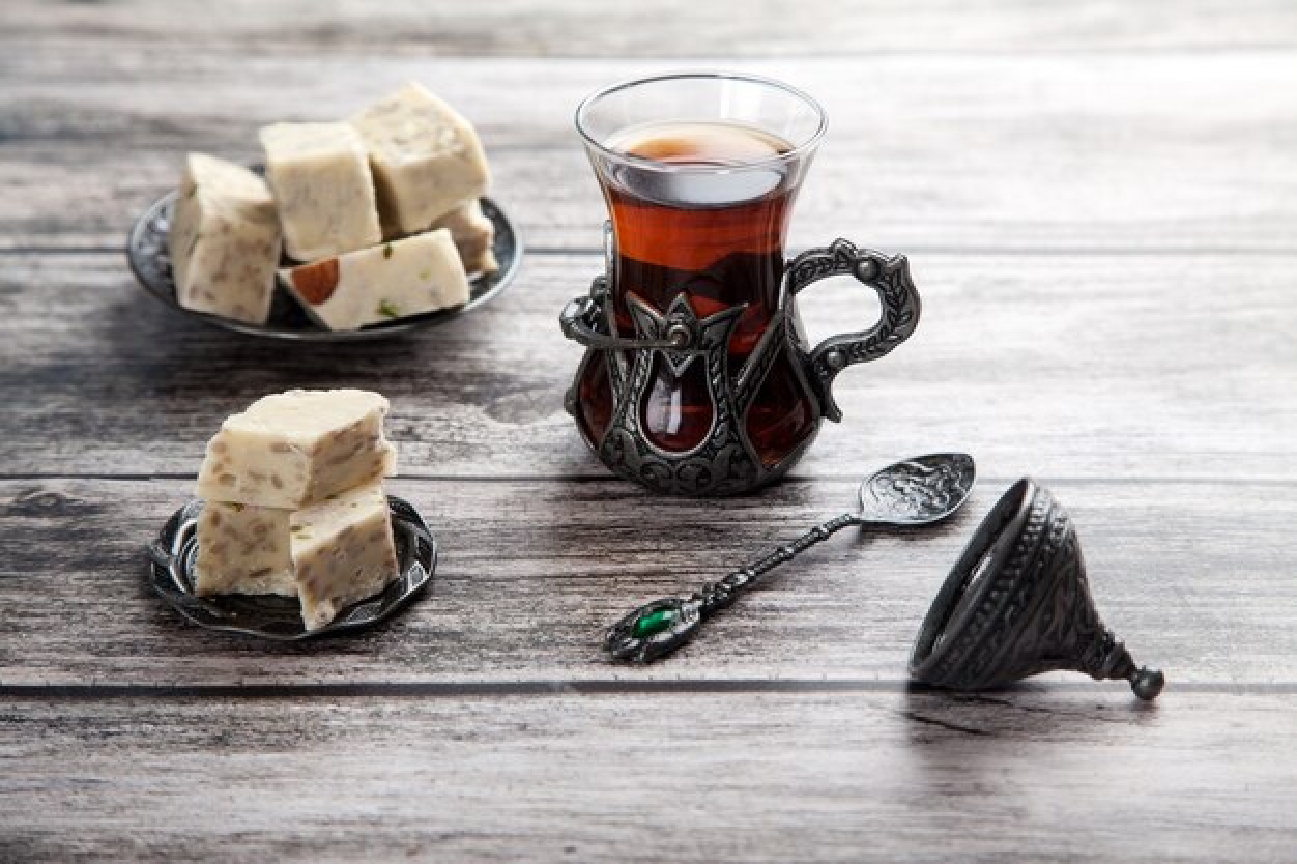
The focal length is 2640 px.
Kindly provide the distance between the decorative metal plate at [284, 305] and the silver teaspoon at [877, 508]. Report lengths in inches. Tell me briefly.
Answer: About 7.6 in, straight-line.
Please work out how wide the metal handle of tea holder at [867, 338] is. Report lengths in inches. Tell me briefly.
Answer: Just about 1.3 in.
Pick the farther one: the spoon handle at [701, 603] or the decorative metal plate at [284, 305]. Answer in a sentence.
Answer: The decorative metal plate lies farther out.
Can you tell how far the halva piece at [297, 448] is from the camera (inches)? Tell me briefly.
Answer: Approximately 24.1 in.
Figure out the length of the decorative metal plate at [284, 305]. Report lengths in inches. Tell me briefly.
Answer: Probably 4.2 in.
